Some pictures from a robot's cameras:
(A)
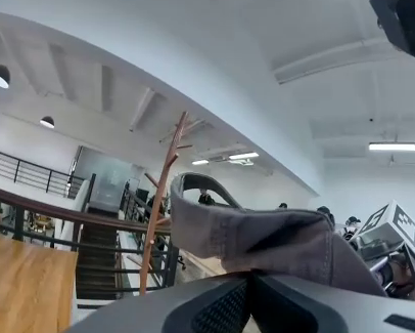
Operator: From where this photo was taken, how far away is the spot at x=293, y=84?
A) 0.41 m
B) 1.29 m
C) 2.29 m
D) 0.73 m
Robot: C
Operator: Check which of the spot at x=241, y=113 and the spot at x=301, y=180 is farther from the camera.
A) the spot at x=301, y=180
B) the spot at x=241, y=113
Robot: A
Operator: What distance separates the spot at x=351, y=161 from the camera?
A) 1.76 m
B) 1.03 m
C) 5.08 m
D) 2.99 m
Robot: D
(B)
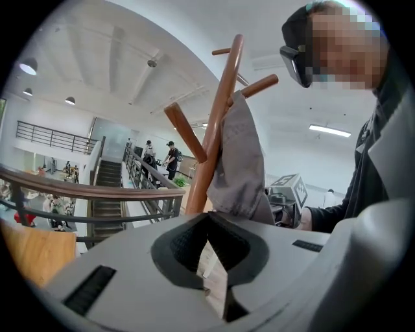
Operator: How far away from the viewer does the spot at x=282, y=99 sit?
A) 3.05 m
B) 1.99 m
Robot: B
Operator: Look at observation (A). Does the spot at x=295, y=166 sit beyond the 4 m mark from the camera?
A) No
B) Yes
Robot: A
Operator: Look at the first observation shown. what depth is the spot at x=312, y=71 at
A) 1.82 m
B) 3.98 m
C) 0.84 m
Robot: A
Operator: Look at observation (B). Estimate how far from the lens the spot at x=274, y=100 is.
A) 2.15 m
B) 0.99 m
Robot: A
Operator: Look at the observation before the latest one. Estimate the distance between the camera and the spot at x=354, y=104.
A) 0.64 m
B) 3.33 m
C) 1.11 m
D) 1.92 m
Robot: D
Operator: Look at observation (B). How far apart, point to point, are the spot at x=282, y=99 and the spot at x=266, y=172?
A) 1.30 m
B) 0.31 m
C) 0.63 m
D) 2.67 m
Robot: D
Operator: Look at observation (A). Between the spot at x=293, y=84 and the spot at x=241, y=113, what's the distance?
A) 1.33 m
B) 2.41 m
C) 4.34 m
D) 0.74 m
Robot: A
